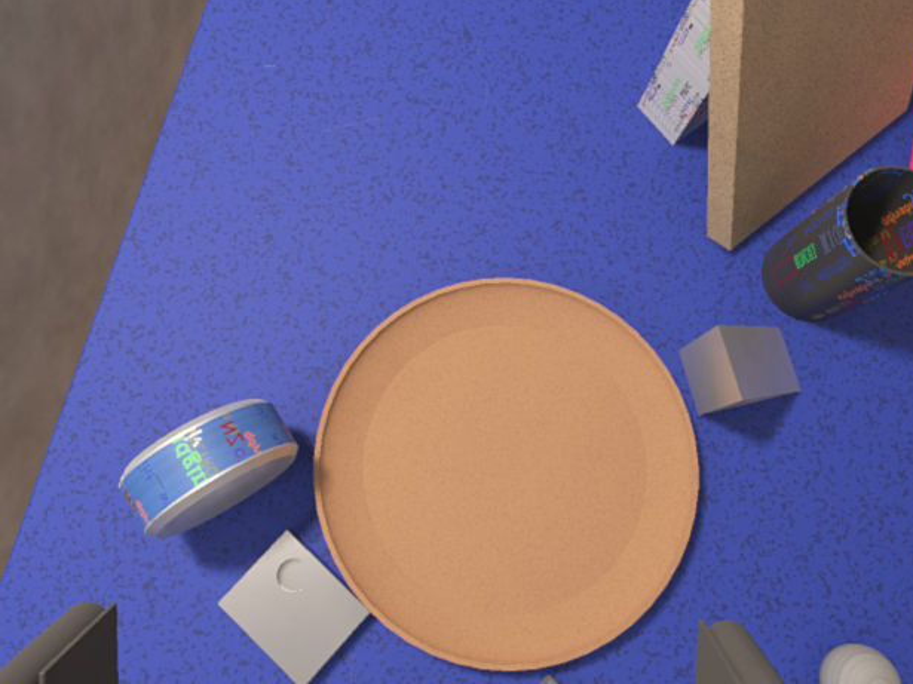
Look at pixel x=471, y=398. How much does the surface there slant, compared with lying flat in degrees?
0
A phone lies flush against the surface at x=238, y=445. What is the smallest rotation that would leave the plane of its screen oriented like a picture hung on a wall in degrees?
57
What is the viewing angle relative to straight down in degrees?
13
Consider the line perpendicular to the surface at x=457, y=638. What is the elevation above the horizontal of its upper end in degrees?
63
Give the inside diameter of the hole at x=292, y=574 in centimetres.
1.8
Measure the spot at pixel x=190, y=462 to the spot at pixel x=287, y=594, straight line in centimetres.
10.5
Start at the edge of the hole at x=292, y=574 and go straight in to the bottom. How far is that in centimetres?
0.4
